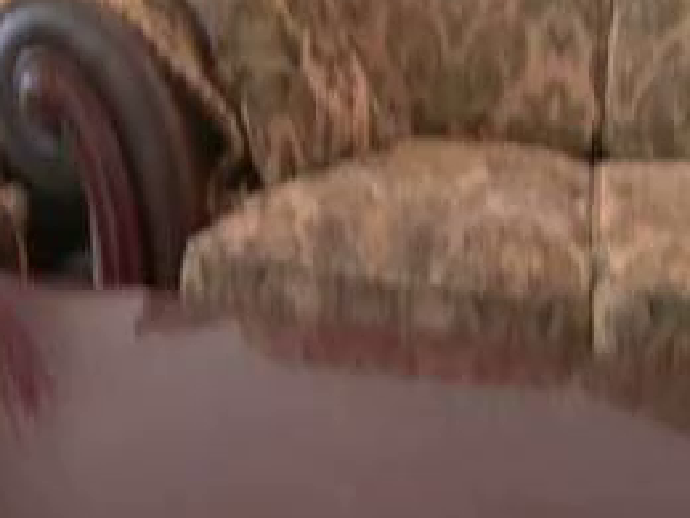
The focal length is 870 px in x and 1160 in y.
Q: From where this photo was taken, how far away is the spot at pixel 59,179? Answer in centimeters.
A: 127.1
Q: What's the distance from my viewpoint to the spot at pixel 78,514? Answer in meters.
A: 0.493
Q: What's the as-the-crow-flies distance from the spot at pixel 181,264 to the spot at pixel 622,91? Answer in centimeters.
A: 84.8
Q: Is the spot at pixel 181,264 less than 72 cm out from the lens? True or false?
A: False
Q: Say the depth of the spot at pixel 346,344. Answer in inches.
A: 28.3
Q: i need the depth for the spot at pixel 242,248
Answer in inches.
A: 45.9
